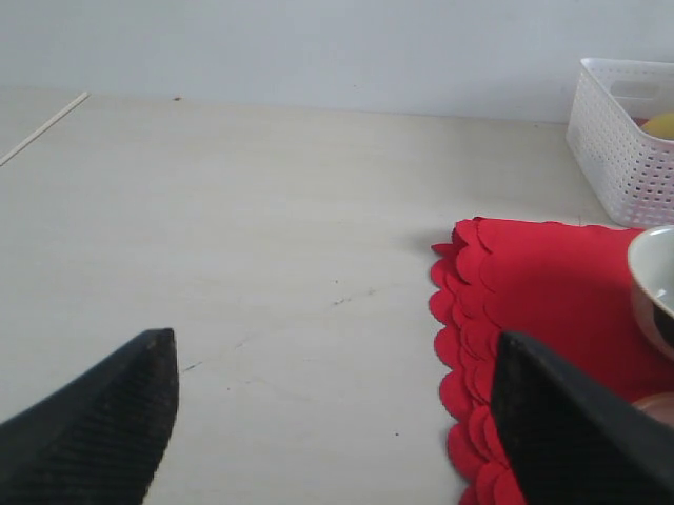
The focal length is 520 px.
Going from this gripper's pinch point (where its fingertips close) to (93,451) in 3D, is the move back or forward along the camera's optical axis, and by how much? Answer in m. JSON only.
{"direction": "back", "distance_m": 0.038}

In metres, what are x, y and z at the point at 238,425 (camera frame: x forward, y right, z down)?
(0.280, -0.052, 0.106)

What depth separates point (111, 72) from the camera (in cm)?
63.9

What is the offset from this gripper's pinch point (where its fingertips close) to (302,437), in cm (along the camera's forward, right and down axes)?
(15.6, -1.9, 7.8)

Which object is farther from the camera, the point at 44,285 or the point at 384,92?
the point at 384,92

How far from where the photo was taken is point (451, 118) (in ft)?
2.06

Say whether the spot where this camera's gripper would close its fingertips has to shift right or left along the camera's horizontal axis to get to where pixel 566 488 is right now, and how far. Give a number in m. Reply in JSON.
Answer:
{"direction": "right", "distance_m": 0.037}

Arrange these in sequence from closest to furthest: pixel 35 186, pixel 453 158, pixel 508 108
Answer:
pixel 35 186 < pixel 453 158 < pixel 508 108

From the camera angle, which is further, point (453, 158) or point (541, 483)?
point (453, 158)

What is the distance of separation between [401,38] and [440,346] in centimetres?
38.6

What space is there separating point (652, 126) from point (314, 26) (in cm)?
35.8

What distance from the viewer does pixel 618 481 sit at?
7.3 centimetres

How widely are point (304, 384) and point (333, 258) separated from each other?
0.12 meters

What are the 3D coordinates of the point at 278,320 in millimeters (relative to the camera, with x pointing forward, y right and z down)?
(344, -37, 61)

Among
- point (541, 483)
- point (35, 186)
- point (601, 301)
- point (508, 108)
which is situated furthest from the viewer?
point (508, 108)

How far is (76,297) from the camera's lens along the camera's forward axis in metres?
0.36

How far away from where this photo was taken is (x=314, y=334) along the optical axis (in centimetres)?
33.5

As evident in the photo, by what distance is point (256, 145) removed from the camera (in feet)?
1.81

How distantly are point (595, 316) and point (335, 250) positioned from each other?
187 mm

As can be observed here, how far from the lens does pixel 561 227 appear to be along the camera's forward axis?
424 mm

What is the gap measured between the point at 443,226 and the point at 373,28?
0.871ft

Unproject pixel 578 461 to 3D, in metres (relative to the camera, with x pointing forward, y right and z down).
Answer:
(0.084, 0.039, 0.037)

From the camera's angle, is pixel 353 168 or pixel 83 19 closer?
pixel 353 168

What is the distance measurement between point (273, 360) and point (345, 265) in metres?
0.10

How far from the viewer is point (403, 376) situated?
30.9 cm

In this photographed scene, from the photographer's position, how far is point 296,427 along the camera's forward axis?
0.28m

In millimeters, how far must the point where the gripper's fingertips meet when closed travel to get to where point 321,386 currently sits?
192
